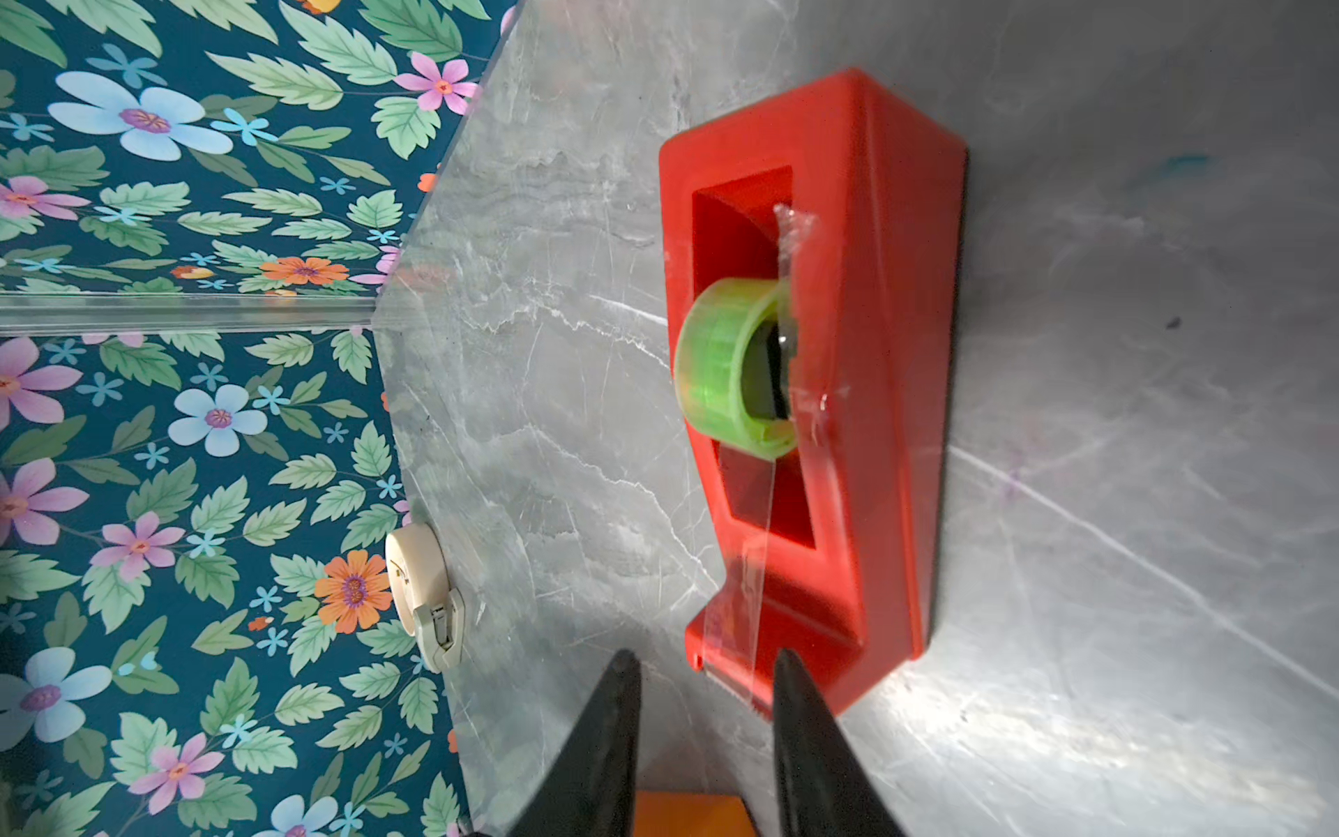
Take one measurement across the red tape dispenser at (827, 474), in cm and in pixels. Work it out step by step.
Real size ≈ 14.2 cm
Edge pixels: (810, 85), (838, 712)
Size in pixels = √((838 − 810)² + (712 − 85)²) = 628 px
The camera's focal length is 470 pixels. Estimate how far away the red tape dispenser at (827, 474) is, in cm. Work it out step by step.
Depth = focal length × real size ÷ size in pixels = 470 × 14.2 ÷ 628 = 10.6 cm
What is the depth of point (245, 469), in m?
0.644
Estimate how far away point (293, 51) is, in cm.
33.0
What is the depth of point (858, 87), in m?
0.091
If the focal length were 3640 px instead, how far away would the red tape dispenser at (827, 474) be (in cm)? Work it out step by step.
Depth = focal length × real size ÷ size in pixels = 3640 × 14.2 ÷ 628 = 82.3 cm
